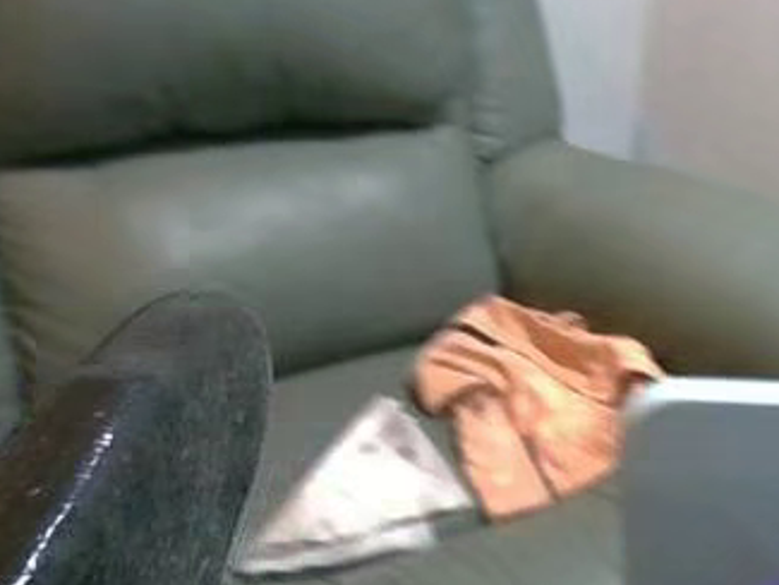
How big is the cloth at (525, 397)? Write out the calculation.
True span: about 18.3 cm
Endpoints: (459, 438), (622, 338)
Span in the image = sqrt((622 - 459)^2 + (438 - 338)^2) = 191 px
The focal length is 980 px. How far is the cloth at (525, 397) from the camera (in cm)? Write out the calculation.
Distance from the camera = focal length * true span / span in the image = 980 * 18.3 / 191 = 93.9 cm
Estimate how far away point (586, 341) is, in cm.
94.4
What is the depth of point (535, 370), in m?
0.939
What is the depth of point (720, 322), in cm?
91.7
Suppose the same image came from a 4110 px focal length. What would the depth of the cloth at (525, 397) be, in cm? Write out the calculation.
Distance from the camera = focal length * true span / span in the image = 4110 * 18.3 / 191 = 393.8 cm
